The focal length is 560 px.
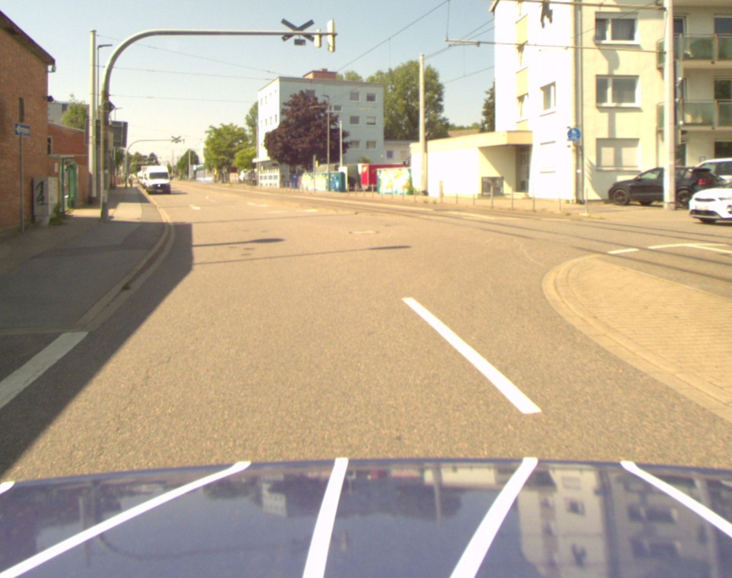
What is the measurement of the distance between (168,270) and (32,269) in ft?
7.11

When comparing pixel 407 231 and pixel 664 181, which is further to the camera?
pixel 664 181

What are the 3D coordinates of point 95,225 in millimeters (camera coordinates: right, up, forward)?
(-8500, 1996, 17030)

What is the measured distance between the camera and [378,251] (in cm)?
1164

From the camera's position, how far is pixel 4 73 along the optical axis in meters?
11.6

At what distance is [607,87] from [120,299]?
75.5 ft

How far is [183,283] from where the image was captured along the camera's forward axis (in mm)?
8757

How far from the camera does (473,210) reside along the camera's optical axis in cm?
2423

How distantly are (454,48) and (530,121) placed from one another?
12.4 metres

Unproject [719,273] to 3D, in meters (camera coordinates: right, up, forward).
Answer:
(5.38, 0.30, 8.89)

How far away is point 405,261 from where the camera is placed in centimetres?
1030

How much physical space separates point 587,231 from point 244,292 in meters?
10.8

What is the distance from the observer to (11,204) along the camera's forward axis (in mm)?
12625

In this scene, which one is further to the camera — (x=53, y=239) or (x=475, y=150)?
(x=475, y=150)

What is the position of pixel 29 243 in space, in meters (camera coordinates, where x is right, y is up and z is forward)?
(-7.54, 1.02, 12.14)

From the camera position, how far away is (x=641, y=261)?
390 inches

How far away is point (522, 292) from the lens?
7533mm

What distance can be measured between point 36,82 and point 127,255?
7.98m

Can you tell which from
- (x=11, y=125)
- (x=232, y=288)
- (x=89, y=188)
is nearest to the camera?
(x=232, y=288)

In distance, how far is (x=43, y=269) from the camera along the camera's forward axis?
9.19 m

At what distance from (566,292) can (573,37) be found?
20.0 meters

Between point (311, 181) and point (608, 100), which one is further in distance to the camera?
point (311, 181)

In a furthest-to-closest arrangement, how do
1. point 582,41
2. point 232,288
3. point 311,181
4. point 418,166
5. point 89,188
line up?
1. point 311,181
2. point 418,166
3. point 89,188
4. point 582,41
5. point 232,288
